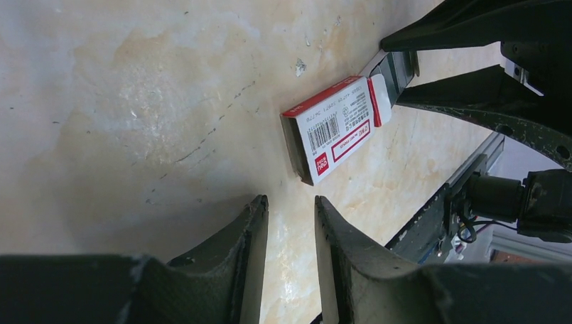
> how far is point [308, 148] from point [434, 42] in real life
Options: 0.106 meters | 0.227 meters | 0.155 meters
0.106 meters
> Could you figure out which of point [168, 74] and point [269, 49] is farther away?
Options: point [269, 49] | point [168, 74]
point [269, 49]
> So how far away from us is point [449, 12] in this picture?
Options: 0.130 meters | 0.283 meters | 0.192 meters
0.192 meters
